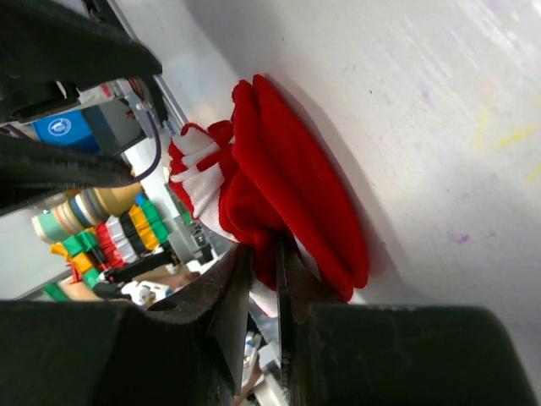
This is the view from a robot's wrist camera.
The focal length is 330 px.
Which would the camera see as farther away: the surface at (86, 235) or the surface at (239, 94)? Reply in plain English.
Answer:
the surface at (86, 235)
Can you tell how far the surface at (155, 18) is from the camera? (Unit: centimeters) Reply in plain English.
Answer:
That's 20.0 cm.
Depth of the surface at (393, 222) from the viewer? (Unit: centimeters) Reply in plain English.
Answer:
8.5 cm from the camera.
Let me check the distance from the surface at (155, 18) to the surface at (459, 262). (Unit: centimeters) Reply in plain English.
Answer:
It's about 21.2 cm.
Report the depth value at the surface at (46, 220). (Unit: centimeters) Reply in plain English.
Answer:
About 223.0 cm.
Compute the depth of the surface at (459, 262) in camera coordinates. (Unit: centimeters) Reply in plain English.
Answer:
It's 7.0 cm away.
depth of the surface at (367, 42)
(Unit: centimeters) Reply in plain English.
Answer:
Roughly 6.2 cm.
The surface at (86, 235) from the surface at (239, 94), distance? (Unit: centimeters) Reply in plain English.
Answer:
Somewhere around 232.7 cm.
